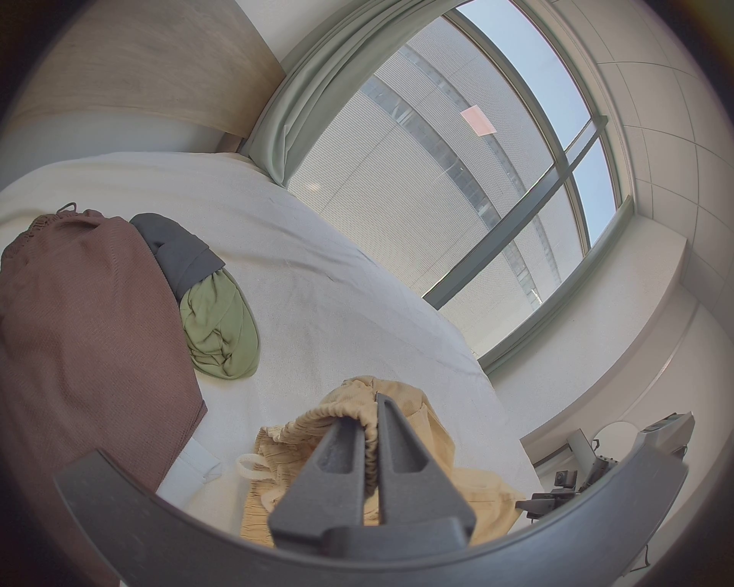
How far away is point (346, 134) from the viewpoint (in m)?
0.91

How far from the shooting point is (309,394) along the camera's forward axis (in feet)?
0.83

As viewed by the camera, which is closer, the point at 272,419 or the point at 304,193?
the point at 272,419

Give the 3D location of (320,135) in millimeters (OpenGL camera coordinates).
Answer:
(-225, 779, -797)

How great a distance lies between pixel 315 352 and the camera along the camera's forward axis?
320 millimetres

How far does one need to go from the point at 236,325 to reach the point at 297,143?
0.99 meters

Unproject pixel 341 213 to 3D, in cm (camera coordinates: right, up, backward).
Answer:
(-15.2, 48.8, -115.4)

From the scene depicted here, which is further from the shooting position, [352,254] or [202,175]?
[352,254]

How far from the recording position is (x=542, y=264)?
4.504 feet

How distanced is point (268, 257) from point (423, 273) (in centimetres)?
122.7

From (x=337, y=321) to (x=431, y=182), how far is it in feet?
3.68

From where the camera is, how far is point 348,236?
1.24m

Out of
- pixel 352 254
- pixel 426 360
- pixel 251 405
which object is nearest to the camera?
pixel 251 405

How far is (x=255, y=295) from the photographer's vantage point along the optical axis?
1.003ft

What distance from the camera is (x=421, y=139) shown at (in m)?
0.96

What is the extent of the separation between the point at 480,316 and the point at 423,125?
1.52 m

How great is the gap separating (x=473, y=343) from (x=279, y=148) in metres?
2.12

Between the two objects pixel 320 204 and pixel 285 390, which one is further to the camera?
pixel 320 204

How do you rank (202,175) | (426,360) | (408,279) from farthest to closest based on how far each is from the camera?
(408,279) > (426,360) > (202,175)

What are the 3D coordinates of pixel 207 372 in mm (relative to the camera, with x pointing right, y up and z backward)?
(-175, -86, -171)

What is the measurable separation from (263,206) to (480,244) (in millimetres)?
1427

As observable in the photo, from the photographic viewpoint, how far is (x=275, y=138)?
2.365ft

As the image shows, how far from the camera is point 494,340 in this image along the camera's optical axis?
69.76 inches
